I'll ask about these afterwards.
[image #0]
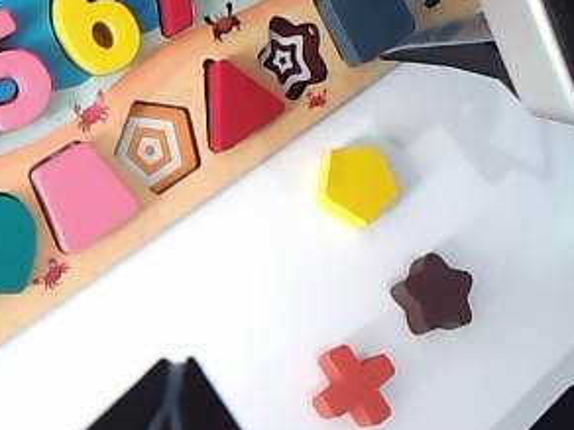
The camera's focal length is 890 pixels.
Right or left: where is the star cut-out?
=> right
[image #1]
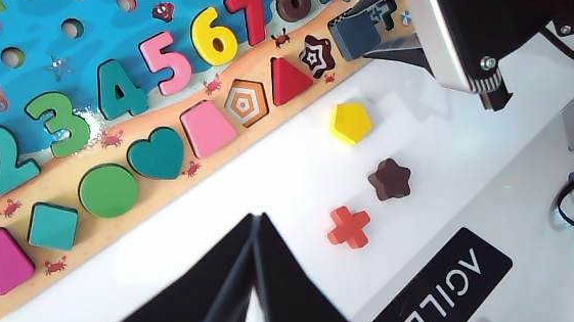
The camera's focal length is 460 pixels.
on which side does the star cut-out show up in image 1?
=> right
